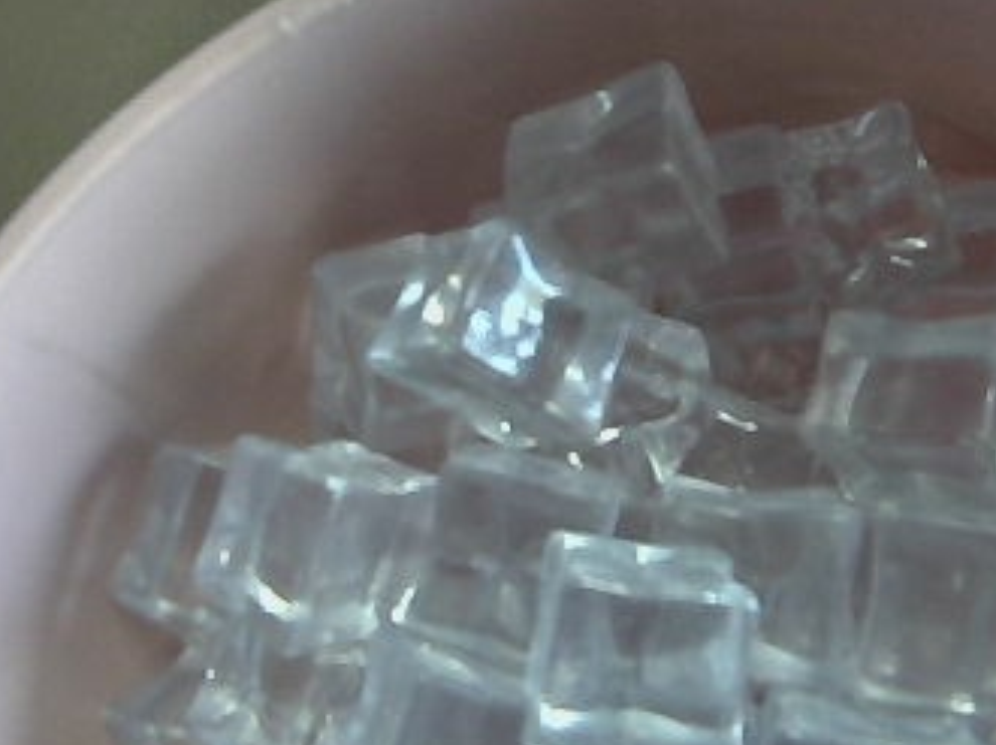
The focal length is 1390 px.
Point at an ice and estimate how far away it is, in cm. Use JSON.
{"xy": [635, 671], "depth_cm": 16.3}
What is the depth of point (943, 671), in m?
0.170
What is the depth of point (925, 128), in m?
0.187
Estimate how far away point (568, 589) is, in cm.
16.5
